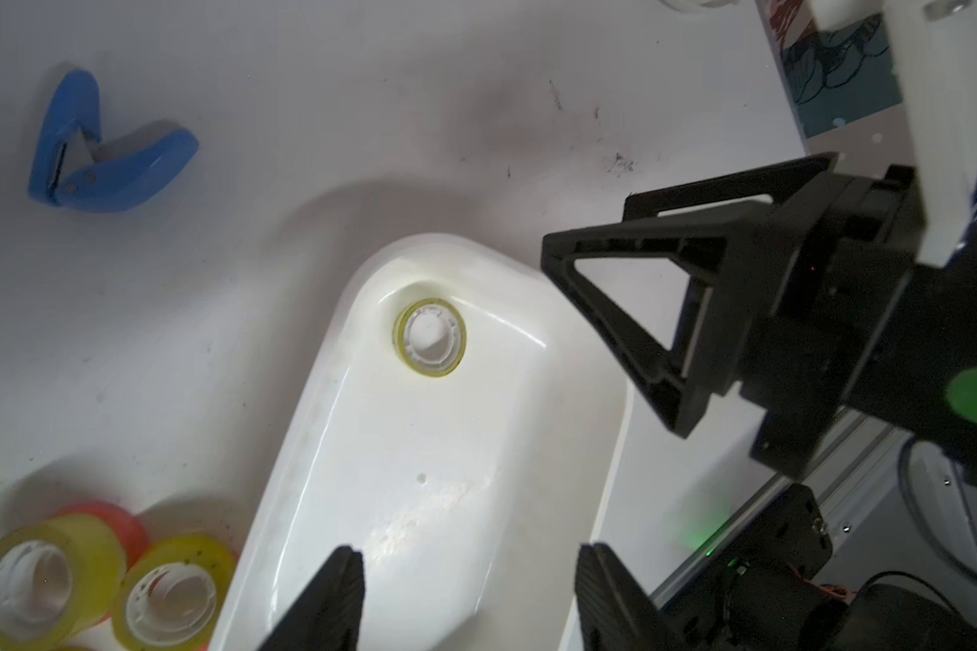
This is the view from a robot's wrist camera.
Quick one: lateral offset from the jaws to the loose roll near x=47, y=583?
Answer: left 0.188 m
What's the spacing between the jaw tips and the storage box near x=438, y=462?
Answer: approx. 0.176 m
So how far away from us is the loose roll near x=47, y=583 in this picture?
Answer: approx. 0.187 m
